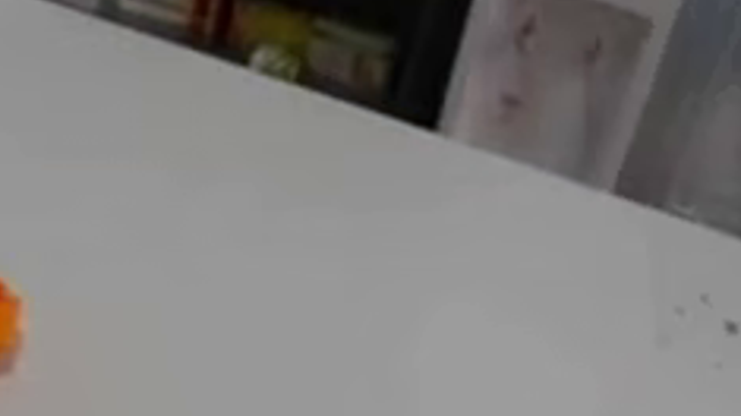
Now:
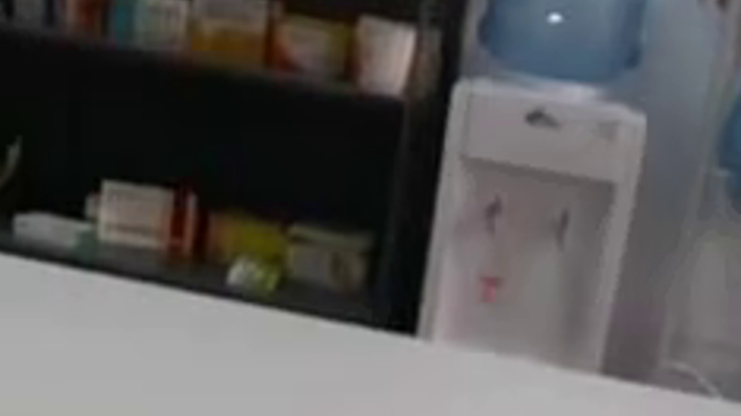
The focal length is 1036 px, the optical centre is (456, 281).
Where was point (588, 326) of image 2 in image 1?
[602, 161]
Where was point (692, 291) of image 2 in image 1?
[707, 141]
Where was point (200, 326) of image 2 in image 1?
[250, 103]
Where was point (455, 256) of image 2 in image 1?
[480, 72]
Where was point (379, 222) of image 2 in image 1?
[408, 26]
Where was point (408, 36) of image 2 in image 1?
out of view
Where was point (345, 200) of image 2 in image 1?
[373, 0]
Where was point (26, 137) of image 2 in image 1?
out of view
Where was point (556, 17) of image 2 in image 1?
out of view
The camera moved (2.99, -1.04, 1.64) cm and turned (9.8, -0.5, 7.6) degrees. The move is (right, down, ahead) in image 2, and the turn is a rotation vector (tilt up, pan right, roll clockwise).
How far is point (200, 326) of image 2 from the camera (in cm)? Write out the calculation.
Match in image 1: (250, 103)
Lens distortion: small
Corrected for the turn = (250, 103) rotated by (-9.8, 0.5, -7.6) degrees = (252, 309)
Parallax in x = 252 − 200 = 52 px
Pixels from centre = 252 − 456 = -204 px
Depth = (focal length × move right − pixels from centre × move ahead) / parallax = (1036 × 2.99 − (-204) × 1.64) / 52 = (3097.64 − (-334.56)) / 52 = 3432.2 / 52 = 66.0 cm
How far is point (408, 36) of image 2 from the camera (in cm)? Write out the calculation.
Match in image 1: out of view, so can't triangulate
Depth by eye ≈ 166.9 cm
